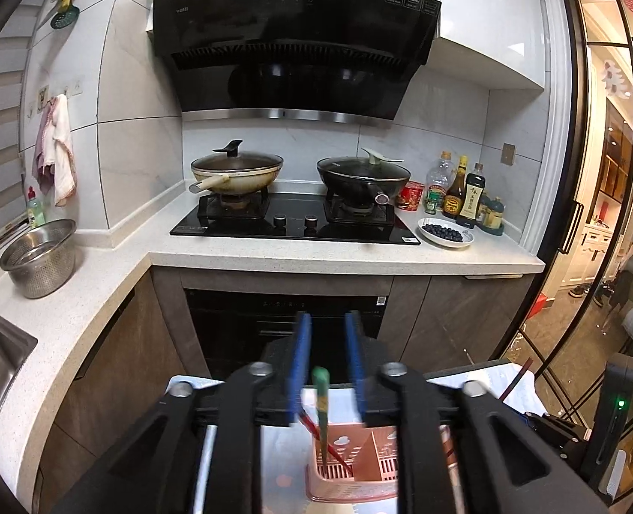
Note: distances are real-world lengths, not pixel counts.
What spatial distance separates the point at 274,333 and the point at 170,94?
98.5 centimetres

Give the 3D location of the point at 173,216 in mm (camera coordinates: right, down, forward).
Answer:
(-505, -141, 828)

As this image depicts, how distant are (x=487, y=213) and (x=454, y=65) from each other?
64.4 cm

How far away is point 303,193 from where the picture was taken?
1105 millimetres

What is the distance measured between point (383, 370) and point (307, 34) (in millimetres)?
853

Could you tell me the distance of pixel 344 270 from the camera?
0.665m

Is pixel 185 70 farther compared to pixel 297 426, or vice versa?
pixel 185 70

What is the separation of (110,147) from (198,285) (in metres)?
0.483

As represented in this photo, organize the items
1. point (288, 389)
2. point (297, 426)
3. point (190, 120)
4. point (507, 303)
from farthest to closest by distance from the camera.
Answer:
point (190, 120), point (507, 303), point (297, 426), point (288, 389)

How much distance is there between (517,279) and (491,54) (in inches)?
31.65

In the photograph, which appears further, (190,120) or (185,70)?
(190,120)

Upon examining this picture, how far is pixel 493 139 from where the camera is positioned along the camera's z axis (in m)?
0.976

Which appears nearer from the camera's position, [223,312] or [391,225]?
[223,312]

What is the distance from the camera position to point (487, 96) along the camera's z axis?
93.8cm

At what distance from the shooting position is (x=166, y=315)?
727 millimetres

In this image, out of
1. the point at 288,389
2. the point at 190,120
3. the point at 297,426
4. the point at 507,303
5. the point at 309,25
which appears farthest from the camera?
the point at 190,120

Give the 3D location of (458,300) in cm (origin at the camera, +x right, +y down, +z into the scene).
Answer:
(46.4, 14.6, 76.7)

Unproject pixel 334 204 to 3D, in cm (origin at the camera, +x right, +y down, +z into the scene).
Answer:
(6.4, -18.5, 91.1)

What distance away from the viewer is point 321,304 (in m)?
0.736

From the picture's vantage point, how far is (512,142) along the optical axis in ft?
2.760

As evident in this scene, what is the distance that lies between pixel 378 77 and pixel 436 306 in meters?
0.831

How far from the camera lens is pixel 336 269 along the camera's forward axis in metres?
0.662

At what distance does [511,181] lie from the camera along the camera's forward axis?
886mm
